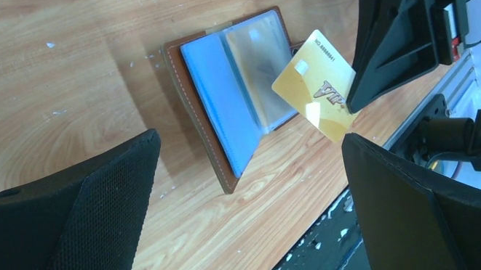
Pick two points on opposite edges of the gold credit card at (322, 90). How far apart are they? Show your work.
True size ≈ 5.5 cm
Edges: (302, 114), (347, 62)
Size in the image = √((347 - 302)² + (114 - 62)²) = 69 px
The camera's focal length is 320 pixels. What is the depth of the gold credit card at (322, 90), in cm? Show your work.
Depth = focal length · true size / size in the image = 320 · 5.5 / 69 = 25.5 cm
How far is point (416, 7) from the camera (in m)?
0.23
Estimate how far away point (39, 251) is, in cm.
6.6
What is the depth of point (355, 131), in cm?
37.2
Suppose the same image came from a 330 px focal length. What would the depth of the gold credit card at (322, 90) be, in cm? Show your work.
Depth = focal length · true size / size in the image = 330 · 5.5 / 69 = 26.3 cm
